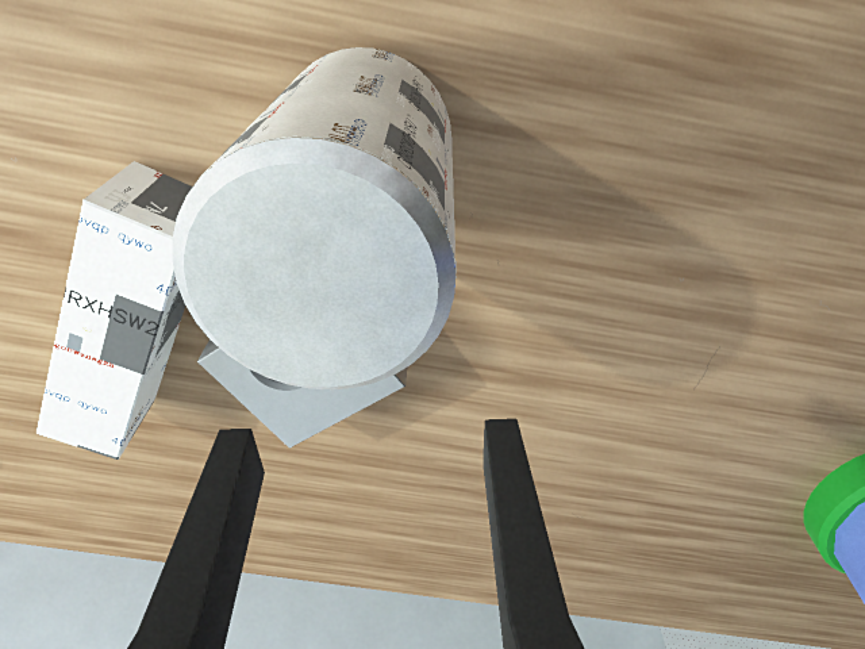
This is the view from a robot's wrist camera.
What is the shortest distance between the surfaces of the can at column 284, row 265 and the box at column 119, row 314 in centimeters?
3.5

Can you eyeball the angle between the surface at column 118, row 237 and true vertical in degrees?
90

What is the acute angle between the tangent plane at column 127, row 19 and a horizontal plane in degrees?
0

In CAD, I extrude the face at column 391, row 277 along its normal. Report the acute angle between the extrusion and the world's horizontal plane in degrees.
90

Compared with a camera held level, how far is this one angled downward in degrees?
58

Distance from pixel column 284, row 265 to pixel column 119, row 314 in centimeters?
13.3

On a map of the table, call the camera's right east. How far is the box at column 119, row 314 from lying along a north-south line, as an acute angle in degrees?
25

